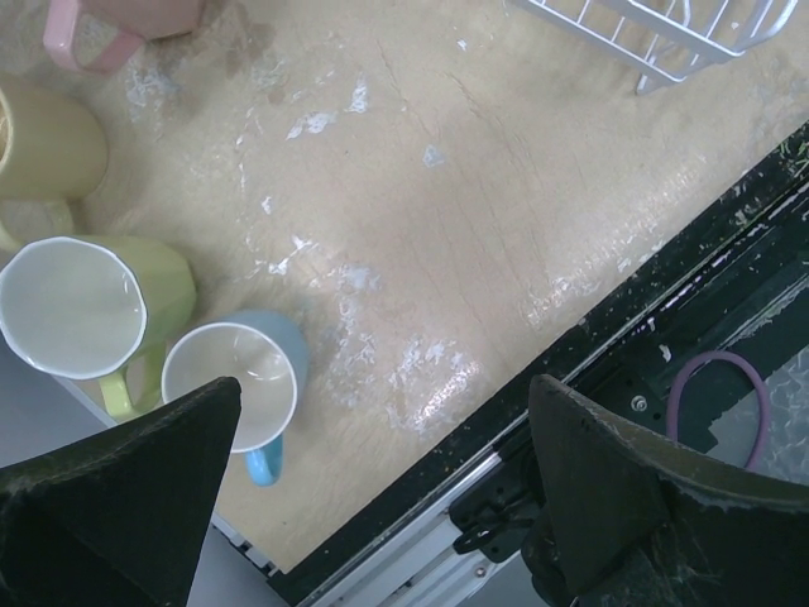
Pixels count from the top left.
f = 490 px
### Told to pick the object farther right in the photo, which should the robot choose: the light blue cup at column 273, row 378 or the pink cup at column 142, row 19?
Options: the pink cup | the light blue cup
the light blue cup

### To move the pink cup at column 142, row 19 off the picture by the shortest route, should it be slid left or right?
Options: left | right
left

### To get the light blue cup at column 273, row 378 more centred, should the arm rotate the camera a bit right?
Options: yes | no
no

